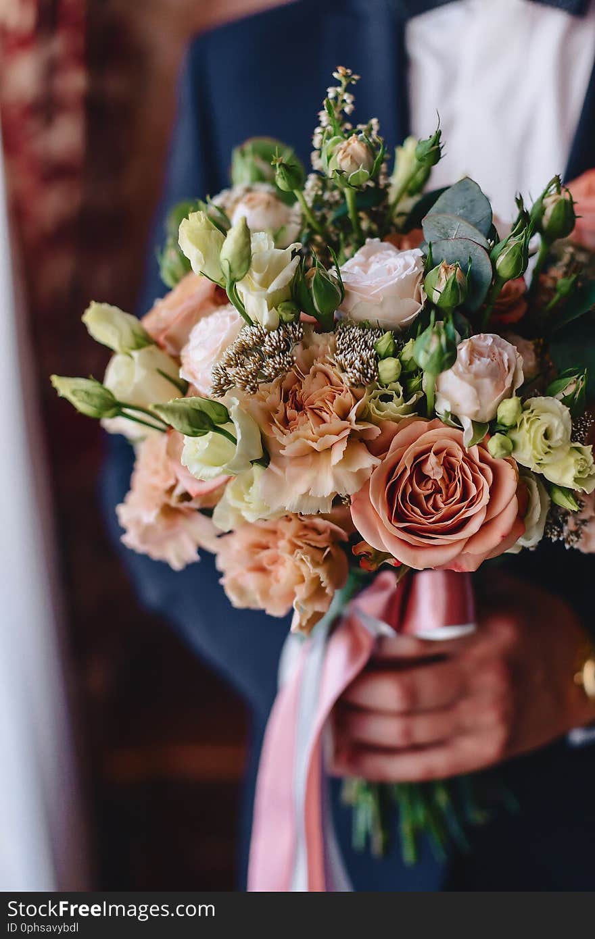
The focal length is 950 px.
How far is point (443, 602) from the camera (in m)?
0.508
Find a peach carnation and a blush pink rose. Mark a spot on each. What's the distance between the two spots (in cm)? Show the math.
Peach carnation: pixel (313, 431), depth ~ 39.0 cm
Blush pink rose: pixel (438, 500), depth ~ 40.0 cm
Difference in the image plane ~ 6.0 cm
Depth difference = 40.0 - 39.0 = 1.0 cm
Distance = sqrt(difference in the image plane**2 + depth difference**2) = sqrt(6.0**2 + 1.0**2) = 6.1 cm
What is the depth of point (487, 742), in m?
0.581
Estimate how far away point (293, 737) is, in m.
0.587
